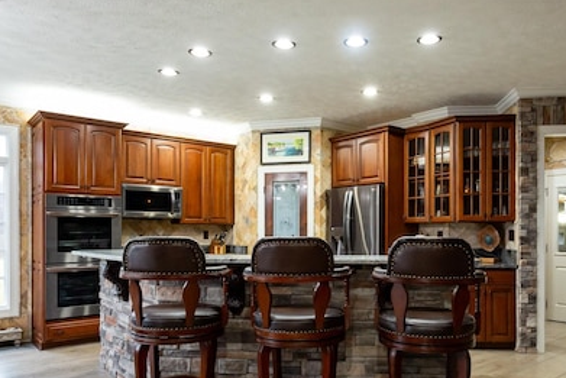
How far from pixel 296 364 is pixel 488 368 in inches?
82.0

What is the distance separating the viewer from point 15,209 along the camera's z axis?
209 inches

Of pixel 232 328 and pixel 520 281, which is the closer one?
pixel 232 328

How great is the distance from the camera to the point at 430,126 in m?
5.30

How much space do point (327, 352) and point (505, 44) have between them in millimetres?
2718

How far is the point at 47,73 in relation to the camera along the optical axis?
455cm

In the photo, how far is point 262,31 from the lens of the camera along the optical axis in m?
3.44

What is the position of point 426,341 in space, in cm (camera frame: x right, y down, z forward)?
(76, 80, 225)

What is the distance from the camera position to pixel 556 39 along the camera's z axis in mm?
3347

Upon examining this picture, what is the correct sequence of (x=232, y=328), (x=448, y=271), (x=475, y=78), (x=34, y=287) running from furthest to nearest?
1. (x=34, y=287)
2. (x=475, y=78)
3. (x=232, y=328)
4. (x=448, y=271)

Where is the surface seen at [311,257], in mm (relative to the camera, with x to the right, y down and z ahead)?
(160, 368, 2389)

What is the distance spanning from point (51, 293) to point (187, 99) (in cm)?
255

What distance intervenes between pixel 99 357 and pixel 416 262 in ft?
11.5

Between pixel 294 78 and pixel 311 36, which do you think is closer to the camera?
pixel 311 36

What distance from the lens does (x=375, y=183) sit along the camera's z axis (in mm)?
5571

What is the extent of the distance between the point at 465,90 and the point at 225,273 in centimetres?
336

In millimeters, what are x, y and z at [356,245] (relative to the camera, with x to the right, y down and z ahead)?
(937, 717, 5570)

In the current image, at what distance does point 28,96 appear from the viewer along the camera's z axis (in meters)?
5.33

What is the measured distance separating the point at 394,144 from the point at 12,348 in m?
4.89

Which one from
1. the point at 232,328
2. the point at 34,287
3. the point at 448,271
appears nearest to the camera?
the point at 448,271

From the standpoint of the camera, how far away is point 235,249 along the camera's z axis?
20.7ft

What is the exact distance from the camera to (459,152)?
494 centimetres

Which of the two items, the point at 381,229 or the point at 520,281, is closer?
the point at 520,281
